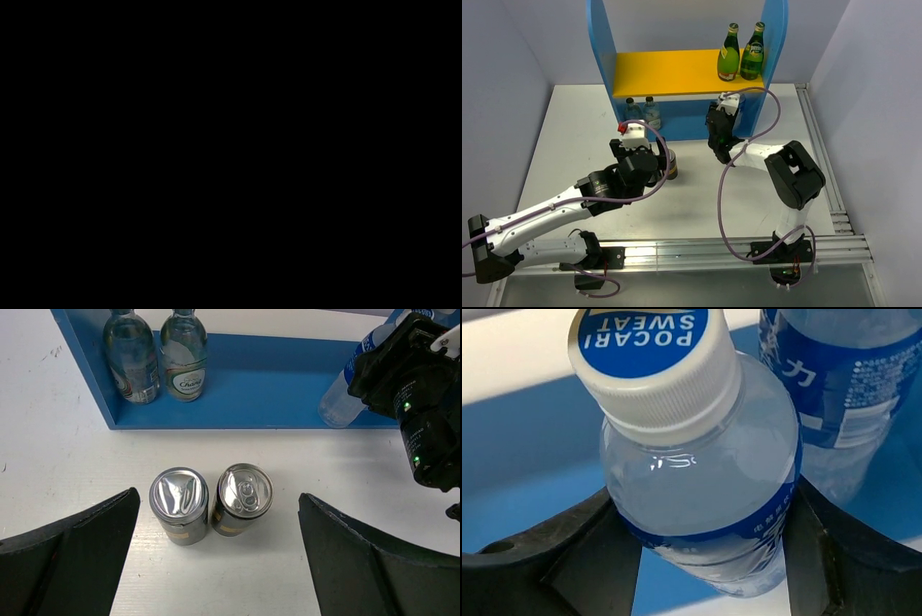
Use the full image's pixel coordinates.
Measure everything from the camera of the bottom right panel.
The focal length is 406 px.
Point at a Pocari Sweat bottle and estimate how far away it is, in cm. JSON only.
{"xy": [689, 449], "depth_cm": 8.7}
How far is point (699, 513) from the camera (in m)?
0.093
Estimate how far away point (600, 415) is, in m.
0.312
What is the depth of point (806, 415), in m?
0.156
